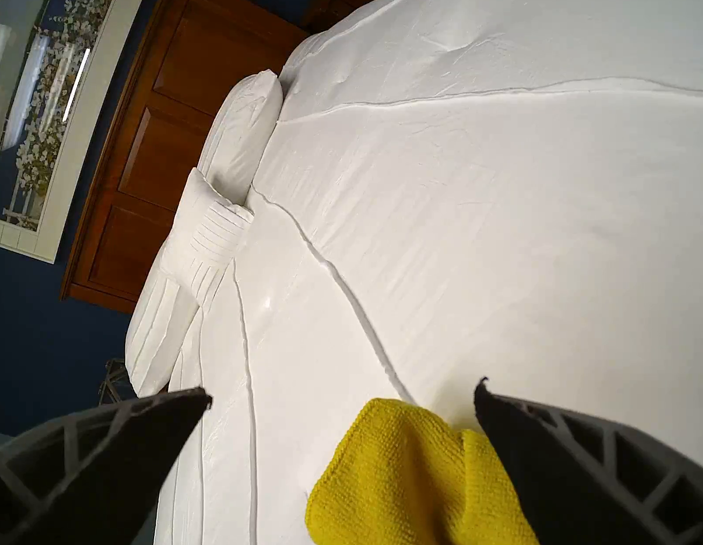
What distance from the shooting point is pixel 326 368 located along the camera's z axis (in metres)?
0.413

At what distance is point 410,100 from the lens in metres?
0.487

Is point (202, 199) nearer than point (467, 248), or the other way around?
point (467, 248)

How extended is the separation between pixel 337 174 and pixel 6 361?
8.059ft

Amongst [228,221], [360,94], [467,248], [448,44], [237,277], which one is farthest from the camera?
[228,221]

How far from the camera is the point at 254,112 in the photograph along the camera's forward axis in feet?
4.225

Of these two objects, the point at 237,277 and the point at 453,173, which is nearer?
the point at 453,173

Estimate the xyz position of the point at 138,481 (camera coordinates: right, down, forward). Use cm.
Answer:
(-4.4, 4.3, 8.2)

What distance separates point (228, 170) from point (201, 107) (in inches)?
30.86

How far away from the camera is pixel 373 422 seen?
0.192 meters

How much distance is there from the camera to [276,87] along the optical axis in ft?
4.223

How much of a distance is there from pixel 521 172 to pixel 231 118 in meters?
1.242

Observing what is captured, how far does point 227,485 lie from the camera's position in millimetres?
566

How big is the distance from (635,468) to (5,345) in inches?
109.35

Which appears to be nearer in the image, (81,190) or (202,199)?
(202,199)

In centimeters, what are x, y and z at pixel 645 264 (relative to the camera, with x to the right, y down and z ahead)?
(12.2, -0.4, 16.8)

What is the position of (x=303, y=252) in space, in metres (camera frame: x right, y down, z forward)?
(-0.073, -0.032, 0.648)

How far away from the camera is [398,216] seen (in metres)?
0.392

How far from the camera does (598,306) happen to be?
18.1 centimetres

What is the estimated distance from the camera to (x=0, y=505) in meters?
0.058

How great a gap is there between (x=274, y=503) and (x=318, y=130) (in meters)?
0.658

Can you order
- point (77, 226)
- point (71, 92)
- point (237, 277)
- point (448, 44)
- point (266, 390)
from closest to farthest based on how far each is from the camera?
point (448, 44)
point (266, 390)
point (237, 277)
point (71, 92)
point (77, 226)

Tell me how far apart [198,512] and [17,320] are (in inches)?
80.93
